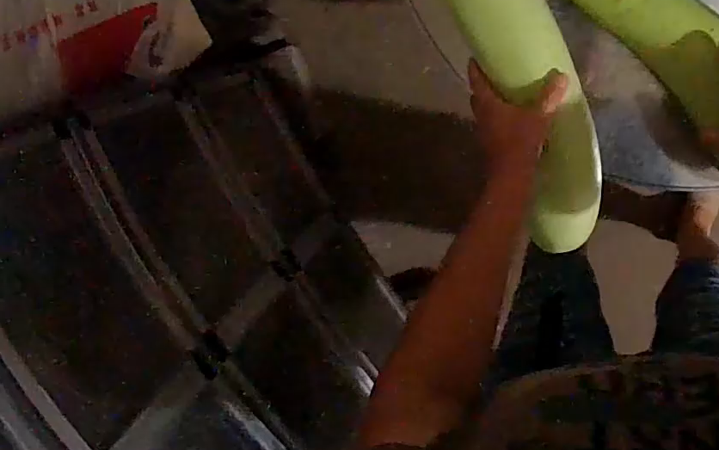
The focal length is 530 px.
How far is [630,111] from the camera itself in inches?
21.97

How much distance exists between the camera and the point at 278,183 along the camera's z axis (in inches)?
41.53

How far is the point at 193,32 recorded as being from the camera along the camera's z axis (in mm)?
865

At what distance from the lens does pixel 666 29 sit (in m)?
0.43

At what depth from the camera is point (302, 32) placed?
1294 mm

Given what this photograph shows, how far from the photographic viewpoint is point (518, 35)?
471 millimetres

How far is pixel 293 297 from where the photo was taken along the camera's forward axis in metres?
0.92

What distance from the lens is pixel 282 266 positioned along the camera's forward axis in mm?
942

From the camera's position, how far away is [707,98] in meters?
0.44
